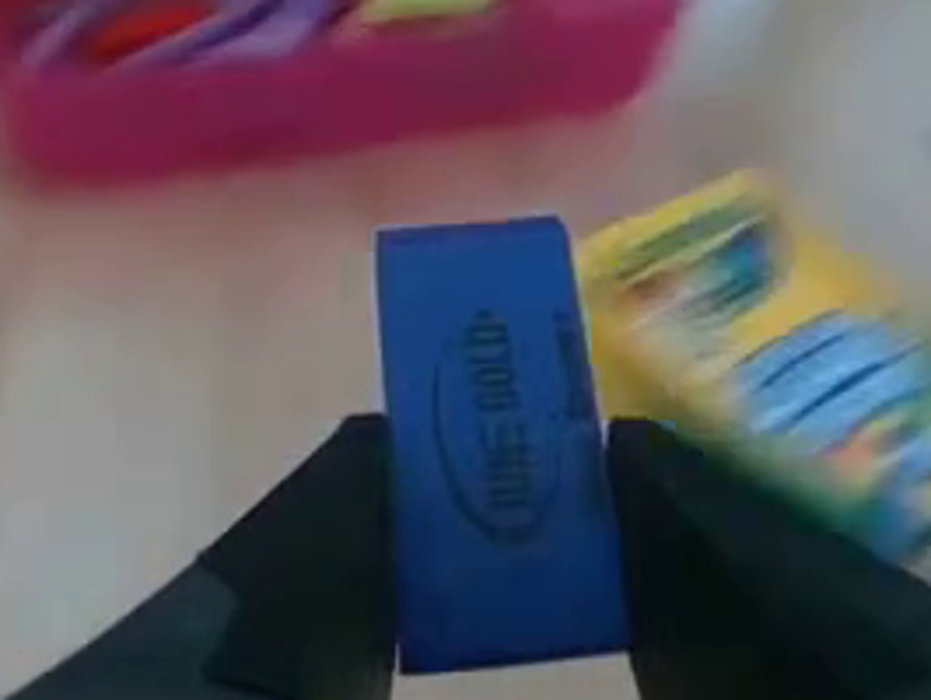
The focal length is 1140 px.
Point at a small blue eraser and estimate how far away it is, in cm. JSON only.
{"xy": [495, 449], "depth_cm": 10.9}
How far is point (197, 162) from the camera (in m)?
0.308
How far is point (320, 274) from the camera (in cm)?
28.9
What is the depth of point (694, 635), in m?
0.082
